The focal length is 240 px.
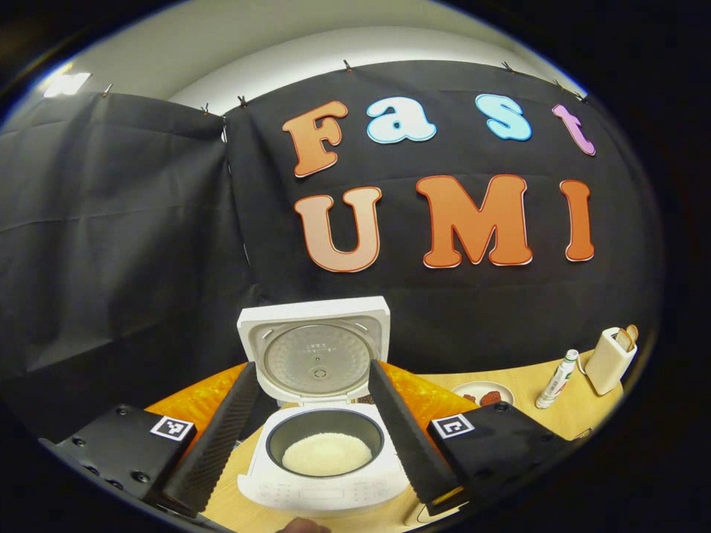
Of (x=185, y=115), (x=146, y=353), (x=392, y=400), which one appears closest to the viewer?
(x=392, y=400)

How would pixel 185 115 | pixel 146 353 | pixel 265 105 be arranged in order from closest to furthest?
pixel 146 353, pixel 185 115, pixel 265 105

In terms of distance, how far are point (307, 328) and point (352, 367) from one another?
4.88 inches

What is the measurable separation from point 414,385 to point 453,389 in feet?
2.01

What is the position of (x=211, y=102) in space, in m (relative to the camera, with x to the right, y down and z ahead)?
(-0.744, -1.083, 0.838)

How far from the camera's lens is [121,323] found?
0.38 meters

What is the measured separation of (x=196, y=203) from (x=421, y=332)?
0.97 m

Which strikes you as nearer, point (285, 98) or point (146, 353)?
point (146, 353)

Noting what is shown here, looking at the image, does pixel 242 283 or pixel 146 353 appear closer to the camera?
pixel 146 353

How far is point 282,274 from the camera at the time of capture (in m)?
0.94

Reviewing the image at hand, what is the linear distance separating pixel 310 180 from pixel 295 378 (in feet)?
2.41

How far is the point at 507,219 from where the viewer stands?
0.60 metres

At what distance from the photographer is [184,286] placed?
63.1 cm

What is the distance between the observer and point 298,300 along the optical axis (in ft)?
3.08

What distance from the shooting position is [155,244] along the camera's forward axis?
526 millimetres

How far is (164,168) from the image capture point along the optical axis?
0.57 metres

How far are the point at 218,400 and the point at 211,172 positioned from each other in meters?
1.05

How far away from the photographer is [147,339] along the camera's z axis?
45.3cm

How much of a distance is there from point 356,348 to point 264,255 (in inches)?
29.16

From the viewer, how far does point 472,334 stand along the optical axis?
0.69 meters

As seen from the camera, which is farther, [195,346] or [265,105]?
[265,105]

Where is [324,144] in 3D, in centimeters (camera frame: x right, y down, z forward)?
(-9.2, -50.8, 75.8)

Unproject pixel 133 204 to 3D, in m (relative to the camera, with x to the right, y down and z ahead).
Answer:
(-0.647, -0.220, 0.448)
